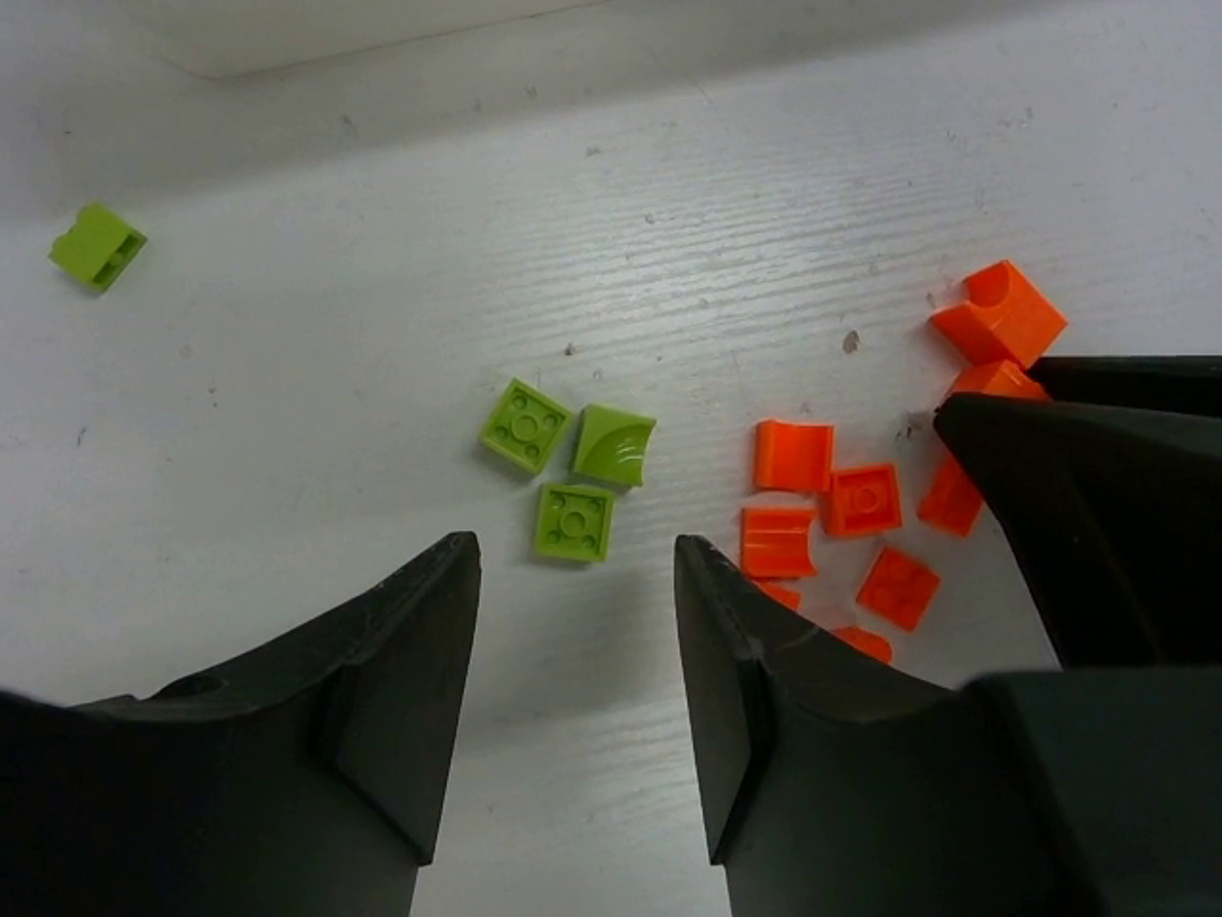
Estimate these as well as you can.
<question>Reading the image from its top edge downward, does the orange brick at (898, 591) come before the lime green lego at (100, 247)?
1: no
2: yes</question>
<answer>1</answer>
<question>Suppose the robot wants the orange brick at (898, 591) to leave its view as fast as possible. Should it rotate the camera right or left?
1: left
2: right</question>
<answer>1</answer>
